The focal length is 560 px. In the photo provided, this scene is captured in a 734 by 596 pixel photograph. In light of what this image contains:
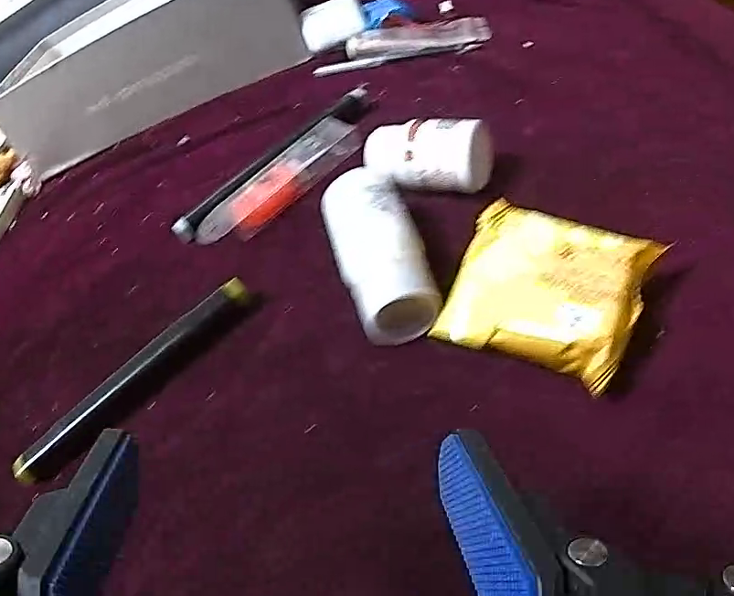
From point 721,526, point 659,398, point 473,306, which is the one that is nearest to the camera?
point 721,526

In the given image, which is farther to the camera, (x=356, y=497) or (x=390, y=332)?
(x=390, y=332)

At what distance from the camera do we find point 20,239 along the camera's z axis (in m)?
0.40

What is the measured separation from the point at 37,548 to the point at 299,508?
128 millimetres

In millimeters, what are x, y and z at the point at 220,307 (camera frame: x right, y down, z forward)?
(-68, 4, 256)

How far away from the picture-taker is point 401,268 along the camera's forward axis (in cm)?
21.3

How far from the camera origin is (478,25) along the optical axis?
37.6 cm

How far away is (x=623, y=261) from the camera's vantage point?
182 millimetres

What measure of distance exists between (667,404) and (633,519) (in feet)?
0.14

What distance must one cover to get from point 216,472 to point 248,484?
1.6 cm

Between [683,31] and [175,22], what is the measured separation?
36.5 cm

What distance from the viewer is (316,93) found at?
1.269 ft

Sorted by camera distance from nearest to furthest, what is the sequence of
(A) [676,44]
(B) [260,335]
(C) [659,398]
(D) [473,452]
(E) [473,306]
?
(D) [473,452] < (C) [659,398] < (E) [473,306] < (B) [260,335] < (A) [676,44]

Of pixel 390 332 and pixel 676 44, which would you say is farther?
pixel 676 44

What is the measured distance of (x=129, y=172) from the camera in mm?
405

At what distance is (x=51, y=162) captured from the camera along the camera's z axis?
44.3 cm

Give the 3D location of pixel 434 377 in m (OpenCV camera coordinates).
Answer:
(0.026, 0.030, 0.210)

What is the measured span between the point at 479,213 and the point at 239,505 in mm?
165

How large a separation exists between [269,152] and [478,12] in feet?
0.69

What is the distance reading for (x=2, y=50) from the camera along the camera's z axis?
1.21 metres

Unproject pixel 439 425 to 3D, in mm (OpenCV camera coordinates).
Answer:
(26, 45, 196)

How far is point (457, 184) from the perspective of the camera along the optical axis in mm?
256

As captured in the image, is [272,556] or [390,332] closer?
[272,556]
